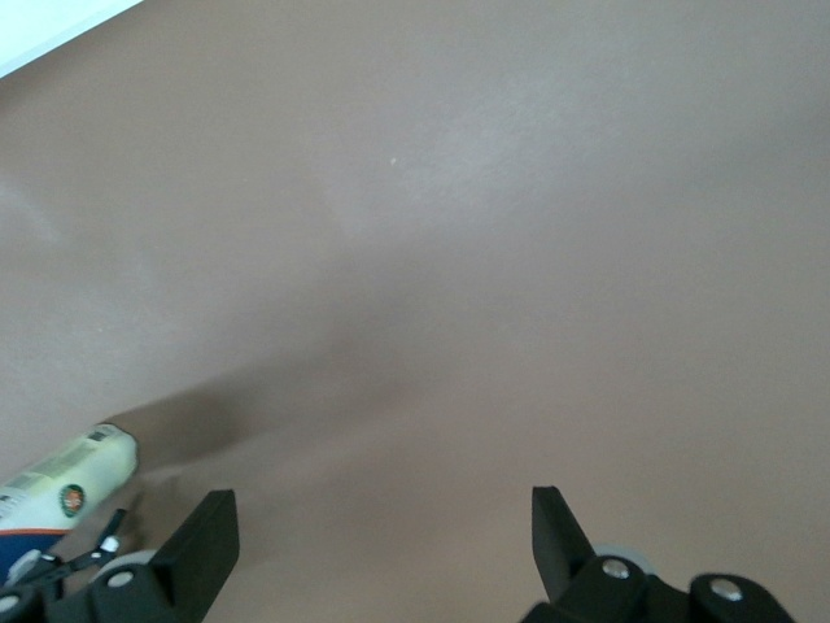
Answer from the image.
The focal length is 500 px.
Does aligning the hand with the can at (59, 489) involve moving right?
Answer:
no
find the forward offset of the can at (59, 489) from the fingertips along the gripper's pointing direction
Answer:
roughly 26.3 centimeters
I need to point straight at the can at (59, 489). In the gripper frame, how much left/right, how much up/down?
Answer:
left by 30.2 centimeters, down by 12.6 centimeters
